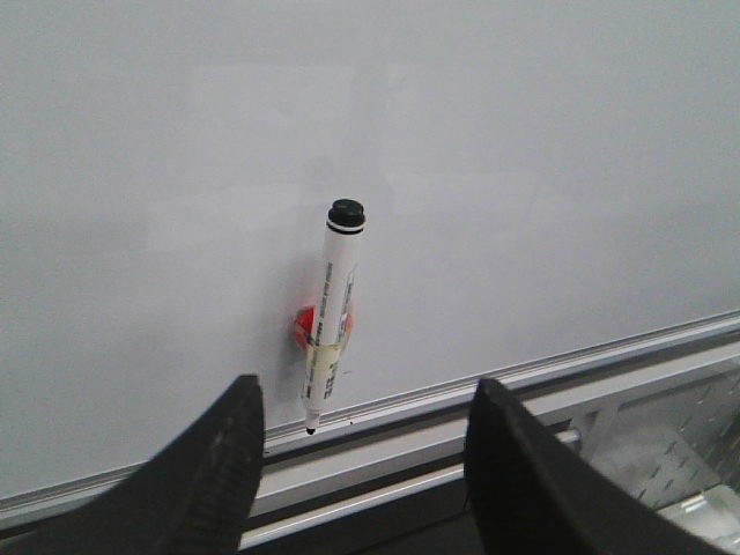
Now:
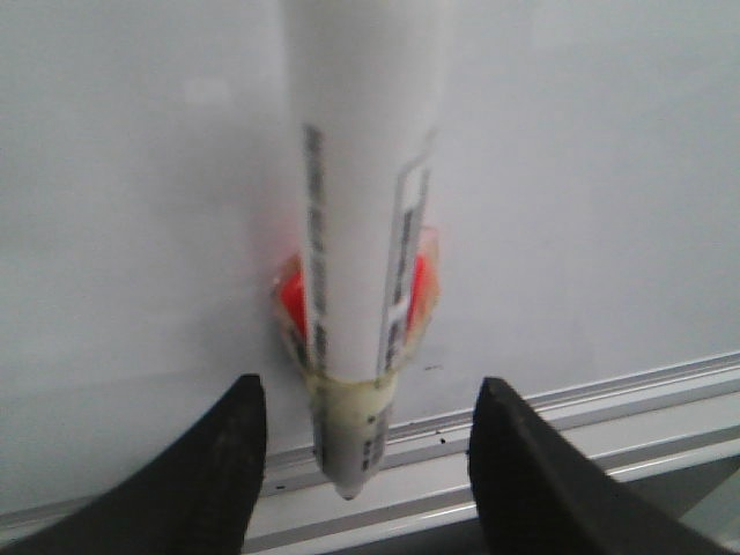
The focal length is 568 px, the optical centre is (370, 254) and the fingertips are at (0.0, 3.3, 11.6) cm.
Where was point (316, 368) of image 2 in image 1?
[315, 341]
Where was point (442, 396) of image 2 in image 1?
[352, 392]
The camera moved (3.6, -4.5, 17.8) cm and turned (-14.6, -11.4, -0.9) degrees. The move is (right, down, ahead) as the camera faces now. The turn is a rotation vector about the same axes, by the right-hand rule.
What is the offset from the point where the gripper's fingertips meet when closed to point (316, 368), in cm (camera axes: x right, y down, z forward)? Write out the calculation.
In image 1: (315, 341)
Lens distortion: small
Without the rotation = (315, 341) rotated by (14.6, 11.4, 0.9) degrees = (429, 195)
Parallax in y = 195 - 368 = -173 px
Pixels from centre = 195 - 254 = -59 px
Depth = (focal length * move down - pixels from centre * move ahead) / parallax = (568 * (-4.5) - (-59) * 17.8) / (-173) = (-2556 - (-1050.2)) / (-173) = -1505.8 / (-173) = 8.7 cm
Right of the camera = (x - centre x) * depth / focal length = (316 - 370) * 8.7 / 568 = -0.8 cm
Down from the camera = (y - centre y) * depth / focal length = (368 - 254) * 8.7 / 568 = 1.7 cm
Offset = (right, down, depth) - fingertips = (-0.8, 1.7, 8.7) - (0.0, 3.3, 11.6) = (-0.8, -1.6, -2.9) cm
Between the fingers? no
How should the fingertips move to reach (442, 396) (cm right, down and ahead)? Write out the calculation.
In image 1: (352, 392)
Lens distortion: small
Without the rotation = (352, 392) rotated by (14.6, 11.4, 0.9) degrees = (464, 246)
Parallax in y = 246 - 396 = -150 px
Pixels from centre = 246 - 254 = -8 px
Depth = (focal length * move down - pixels from centre * move ahead) / parallax = (568 * (-4.5) - (-8) * 17.8) / (-150) = (-2556 - (-142.4)) / (-150) = -2413.6 / (-150) = 16.1 cm
Right of the camera = (x - centre x) * depth / focal length = (442 - 370) * 16.1 / 568 = 2.0 cm
Down from the camera = (y - centre y) * depth / focal length = (396 - 254) * 16.1 / 568 = 4.0 cm
Offset = (right, down, depth) - fingertips = (2.0, 4.0, 16.1) - (0.0, 3.3, 11.6) = (2.0, 0.7, 4.5) cm
Between the fingers? no
